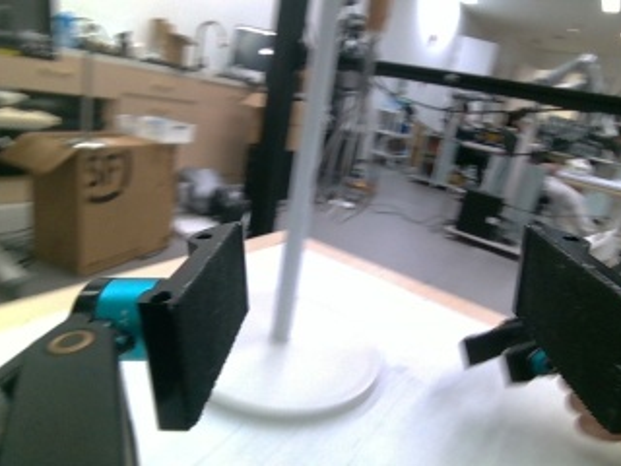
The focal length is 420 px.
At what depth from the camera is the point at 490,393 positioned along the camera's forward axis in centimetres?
41.4

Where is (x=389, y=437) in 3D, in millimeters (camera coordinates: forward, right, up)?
(339, 64, -167)

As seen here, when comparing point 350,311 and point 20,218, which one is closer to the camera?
point 350,311

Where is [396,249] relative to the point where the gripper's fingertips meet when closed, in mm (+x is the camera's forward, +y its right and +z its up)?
(2575, 542, -98)

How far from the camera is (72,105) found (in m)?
2.31

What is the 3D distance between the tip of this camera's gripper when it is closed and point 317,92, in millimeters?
267

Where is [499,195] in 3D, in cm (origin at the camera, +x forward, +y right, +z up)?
(325.8, 151.3, 30.3)

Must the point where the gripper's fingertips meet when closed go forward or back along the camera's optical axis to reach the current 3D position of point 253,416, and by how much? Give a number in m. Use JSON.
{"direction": "forward", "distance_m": 0.223}

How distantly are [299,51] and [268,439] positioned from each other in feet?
4.11

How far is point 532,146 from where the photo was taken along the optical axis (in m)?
3.25

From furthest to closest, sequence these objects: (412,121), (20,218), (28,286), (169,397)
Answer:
(412,121), (20,218), (28,286), (169,397)

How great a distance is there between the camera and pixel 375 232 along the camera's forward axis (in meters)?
2.96

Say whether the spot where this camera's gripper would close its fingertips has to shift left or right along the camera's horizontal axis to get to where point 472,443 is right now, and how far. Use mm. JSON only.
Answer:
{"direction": "right", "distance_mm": 119}

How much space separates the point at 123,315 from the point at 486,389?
1.410ft

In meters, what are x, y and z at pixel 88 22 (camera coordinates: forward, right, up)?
(2.596, -1.319, 1.257)

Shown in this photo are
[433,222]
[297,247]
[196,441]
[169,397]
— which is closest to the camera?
[169,397]

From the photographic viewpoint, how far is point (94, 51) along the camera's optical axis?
237.1cm

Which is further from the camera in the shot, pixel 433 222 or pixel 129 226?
pixel 433 222

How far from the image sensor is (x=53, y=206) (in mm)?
1699

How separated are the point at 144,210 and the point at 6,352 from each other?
65.69 inches

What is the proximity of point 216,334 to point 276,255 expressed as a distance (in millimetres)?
565

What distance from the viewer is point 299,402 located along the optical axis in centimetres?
34.5

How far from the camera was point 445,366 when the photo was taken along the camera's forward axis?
1.472ft

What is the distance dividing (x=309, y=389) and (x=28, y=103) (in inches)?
64.57

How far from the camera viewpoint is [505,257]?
2930mm

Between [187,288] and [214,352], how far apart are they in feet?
0.06

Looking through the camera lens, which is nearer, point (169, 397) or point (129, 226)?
point (169, 397)
